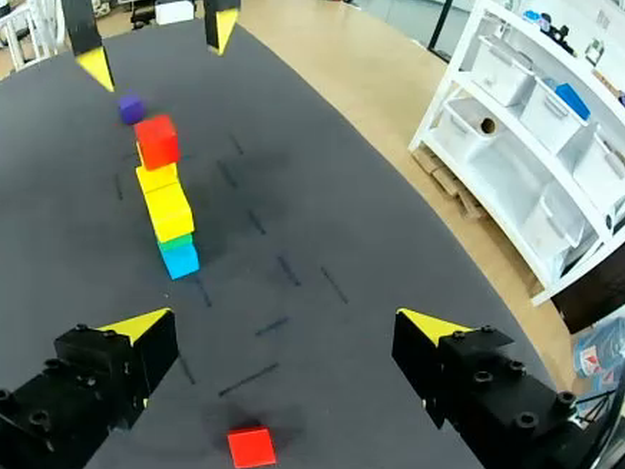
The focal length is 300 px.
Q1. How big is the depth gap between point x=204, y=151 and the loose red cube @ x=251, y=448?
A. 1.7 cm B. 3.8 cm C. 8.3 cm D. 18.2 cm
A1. D

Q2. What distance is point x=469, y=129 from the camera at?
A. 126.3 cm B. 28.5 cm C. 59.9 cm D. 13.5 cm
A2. A

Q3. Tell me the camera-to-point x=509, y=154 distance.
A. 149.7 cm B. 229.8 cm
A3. A

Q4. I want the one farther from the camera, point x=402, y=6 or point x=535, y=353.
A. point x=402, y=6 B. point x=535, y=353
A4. A

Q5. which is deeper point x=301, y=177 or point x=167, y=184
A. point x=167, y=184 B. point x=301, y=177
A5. B

